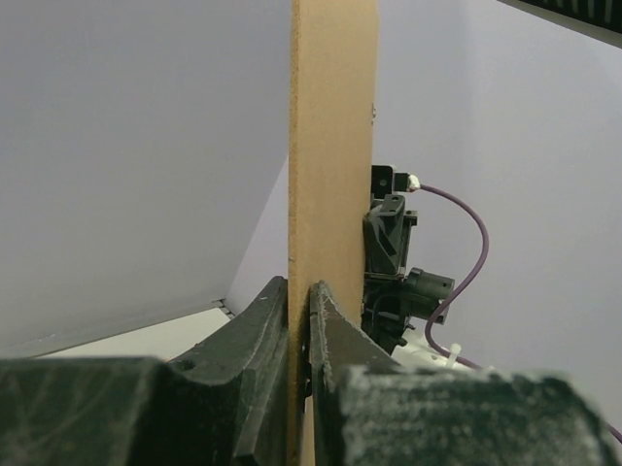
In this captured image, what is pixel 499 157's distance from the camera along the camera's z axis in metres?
0.785

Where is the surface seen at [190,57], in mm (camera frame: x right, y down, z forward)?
(-205, -297, 715)

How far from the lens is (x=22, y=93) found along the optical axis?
56.5 cm

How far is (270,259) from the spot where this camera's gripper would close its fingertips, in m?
0.979

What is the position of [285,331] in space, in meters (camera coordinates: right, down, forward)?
(-0.007, 0.028, 0.118)

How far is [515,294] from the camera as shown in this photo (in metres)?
0.789

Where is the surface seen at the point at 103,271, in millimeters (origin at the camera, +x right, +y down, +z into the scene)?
(-414, 77, 840)

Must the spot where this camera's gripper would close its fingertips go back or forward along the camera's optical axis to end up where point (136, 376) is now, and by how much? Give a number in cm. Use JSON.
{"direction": "back", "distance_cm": 11.2}

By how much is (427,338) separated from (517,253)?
15.37 inches

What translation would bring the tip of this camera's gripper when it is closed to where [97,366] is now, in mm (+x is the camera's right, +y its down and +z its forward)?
(-13, -8, -116)

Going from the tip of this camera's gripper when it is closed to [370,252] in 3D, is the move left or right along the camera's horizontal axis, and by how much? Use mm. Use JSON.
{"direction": "right", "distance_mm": 60}

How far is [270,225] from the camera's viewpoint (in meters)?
1.112

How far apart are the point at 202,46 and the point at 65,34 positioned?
220 mm

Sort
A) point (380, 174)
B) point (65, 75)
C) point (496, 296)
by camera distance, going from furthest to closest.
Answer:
point (496, 296), point (65, 75), point (380, 174)

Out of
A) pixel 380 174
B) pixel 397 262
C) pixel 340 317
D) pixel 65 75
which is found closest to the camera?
pixel 340 317

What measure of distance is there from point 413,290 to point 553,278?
1.377 feet

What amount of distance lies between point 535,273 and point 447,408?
0.845 meters

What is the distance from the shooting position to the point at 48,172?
0.649 m

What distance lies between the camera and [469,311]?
842mm

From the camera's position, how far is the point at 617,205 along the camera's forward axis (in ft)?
2.282

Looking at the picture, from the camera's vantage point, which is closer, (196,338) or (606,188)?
(606,188)

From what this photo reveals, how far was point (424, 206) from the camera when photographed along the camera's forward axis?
870mm

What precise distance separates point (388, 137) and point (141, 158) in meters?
0.495

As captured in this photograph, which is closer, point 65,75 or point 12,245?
point 65,75

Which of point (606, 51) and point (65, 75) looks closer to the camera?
point (65, 75)

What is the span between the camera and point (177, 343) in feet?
3.202

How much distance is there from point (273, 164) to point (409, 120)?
1.150 feet
